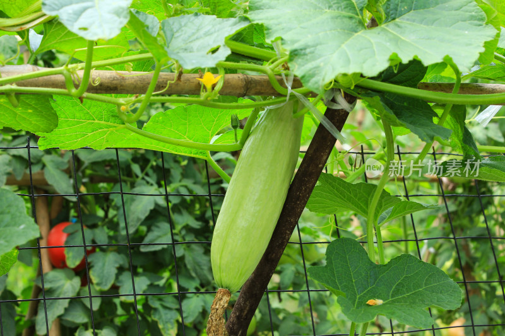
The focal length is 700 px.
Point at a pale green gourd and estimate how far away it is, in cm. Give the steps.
Position in the image: (254, 196)
Opposite edges: (222, 287), (290, 101)
Span in pixels = √((290 - 222)² + (287 - 101)²) = 198 px
Real span ≈ 27.3 cm
Depth = focal length × real span / span in pixels = 700 × 27.3 / 198 = 96.5 cm
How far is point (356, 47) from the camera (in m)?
0.825
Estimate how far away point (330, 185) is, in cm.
112.3
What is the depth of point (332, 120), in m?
1.006
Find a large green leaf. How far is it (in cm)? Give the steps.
Position in the image: (114, 132)
Opposite edges: (42, 133), (249, 113)
Span in pixels = √((249 - 42)² + (133 - 113)²) = 208 px
Real span ≈ 31.5 cm
Depth = focal length × real span / span in pixels = 700 × 31.5 / 208 = 106.0 cm
